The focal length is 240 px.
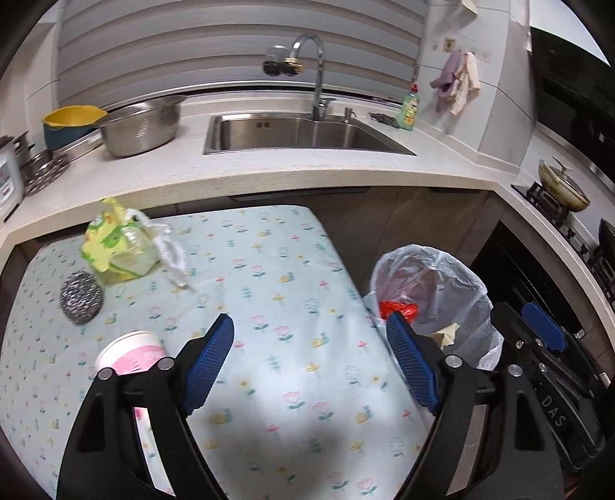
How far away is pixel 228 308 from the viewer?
0.268 meters

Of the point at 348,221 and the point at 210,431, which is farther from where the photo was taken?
the point at 348,221

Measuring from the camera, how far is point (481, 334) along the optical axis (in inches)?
11.95

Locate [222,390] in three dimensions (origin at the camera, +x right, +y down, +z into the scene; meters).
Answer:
(-0.086, 0.140, 0.195)

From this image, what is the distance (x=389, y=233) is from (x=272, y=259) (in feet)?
1.416

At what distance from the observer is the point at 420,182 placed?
52.9 cm

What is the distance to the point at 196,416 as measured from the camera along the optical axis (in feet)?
0.555

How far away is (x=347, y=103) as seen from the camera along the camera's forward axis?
2.849 feet

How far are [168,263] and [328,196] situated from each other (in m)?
0.345

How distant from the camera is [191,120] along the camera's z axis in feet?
2.141

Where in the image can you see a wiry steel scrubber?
[82, 295]

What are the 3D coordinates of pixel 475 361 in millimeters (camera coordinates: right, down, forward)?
(275, 184, 286)

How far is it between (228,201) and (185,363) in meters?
0.378

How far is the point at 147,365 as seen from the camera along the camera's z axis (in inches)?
6.44

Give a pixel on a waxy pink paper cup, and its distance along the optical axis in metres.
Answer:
[131, 352], 0.162 metres

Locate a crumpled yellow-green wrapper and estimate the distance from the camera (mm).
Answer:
(115, 246), 255 mm

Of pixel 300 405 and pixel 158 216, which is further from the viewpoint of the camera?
pixel 158 216

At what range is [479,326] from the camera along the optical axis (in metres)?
0.315

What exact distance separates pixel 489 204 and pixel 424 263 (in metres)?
0.634
